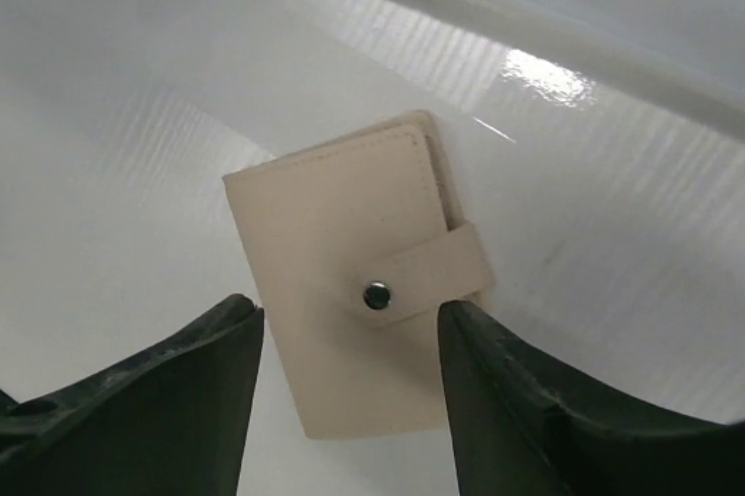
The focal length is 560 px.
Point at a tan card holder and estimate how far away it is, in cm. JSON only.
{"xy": [356, 211], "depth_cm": 19.1}
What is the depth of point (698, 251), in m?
0.18
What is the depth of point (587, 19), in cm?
14.5
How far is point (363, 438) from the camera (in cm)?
22.1
